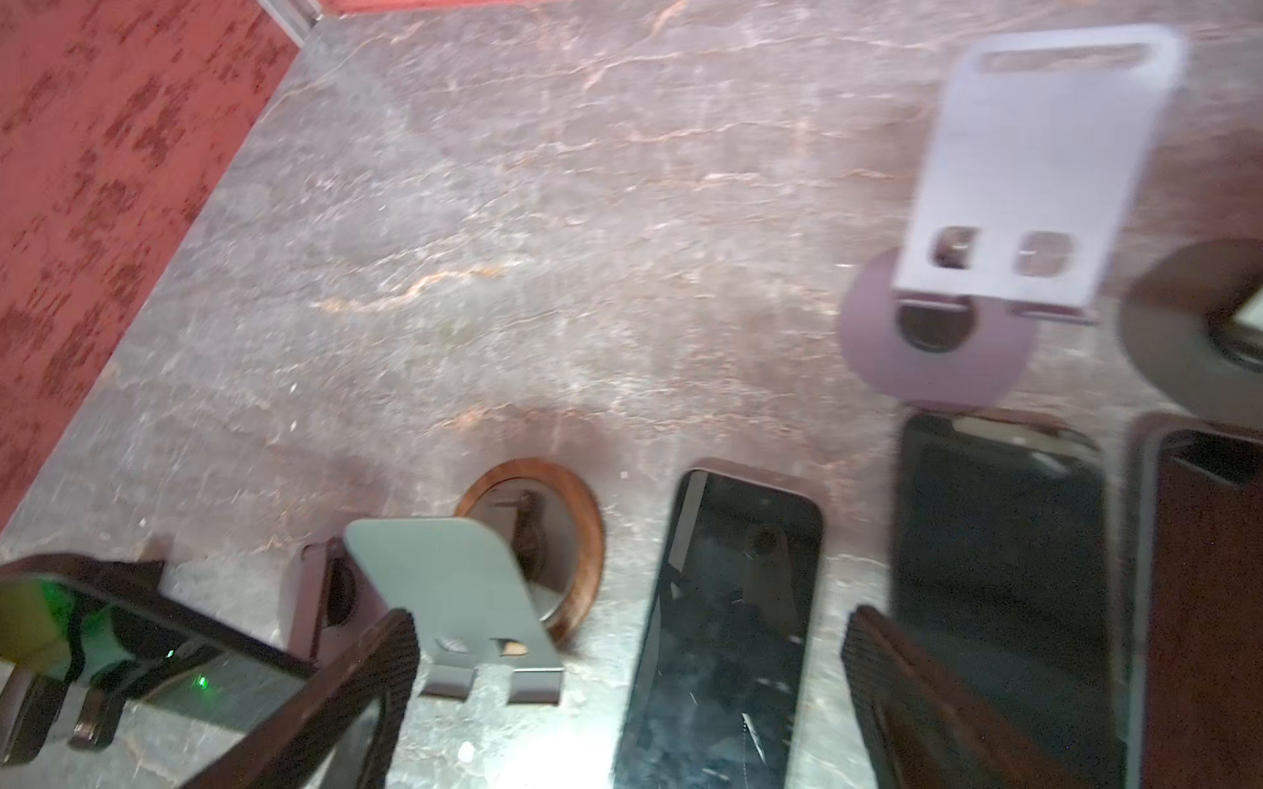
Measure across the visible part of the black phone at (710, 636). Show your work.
Actual size ≈ 6.9 cm
Opposite edges: (645, 626), (804, 651)
Size in the image = √((804 - 645)² + (651 - 626)²) = 161 px
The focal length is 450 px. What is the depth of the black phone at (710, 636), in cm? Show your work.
Depth = focal length · actual size / size in the image = 450 · 6.9 / 161 = 19.3 cm
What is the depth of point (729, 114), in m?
0.298
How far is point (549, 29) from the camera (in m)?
0.380
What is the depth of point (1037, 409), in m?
0.198
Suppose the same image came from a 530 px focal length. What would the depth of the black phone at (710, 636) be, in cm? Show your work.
Depth = focal length · actual size / size in the image = 530 · 6.9 / 161 = 22.7 cm
